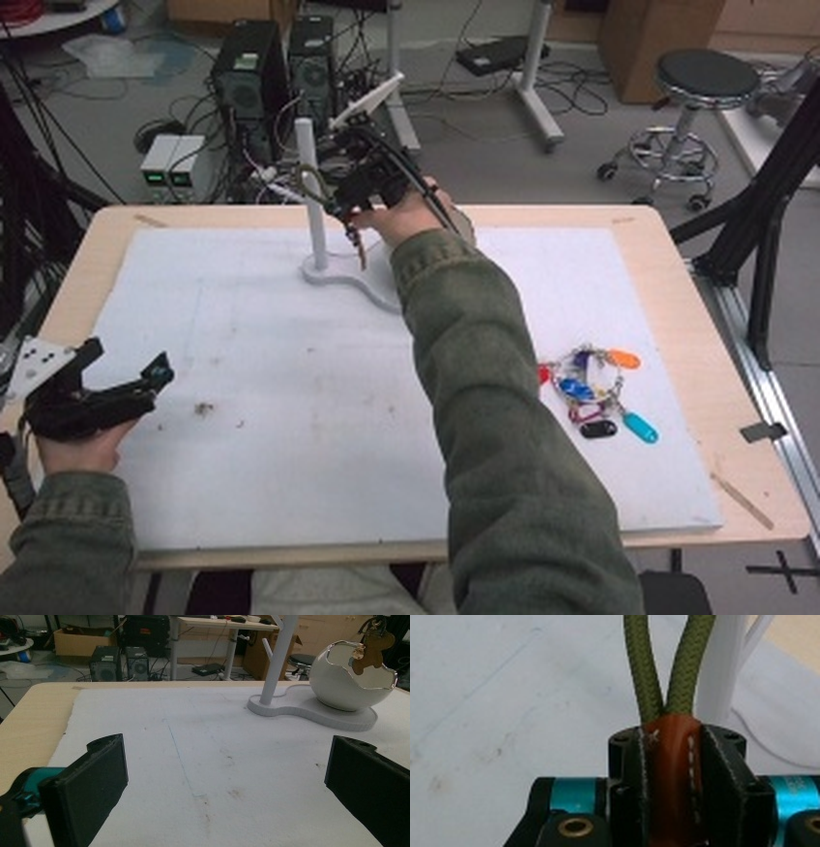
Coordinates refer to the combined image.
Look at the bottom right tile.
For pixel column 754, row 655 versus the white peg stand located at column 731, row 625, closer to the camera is the white peg stand located at column 731, row 625.
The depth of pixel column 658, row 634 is 34.6 centimeters.
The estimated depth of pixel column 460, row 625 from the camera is 38.6 centimeters.
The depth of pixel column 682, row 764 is 10.0 centimeters.
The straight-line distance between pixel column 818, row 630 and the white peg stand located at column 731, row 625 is 22.7 centimeters.
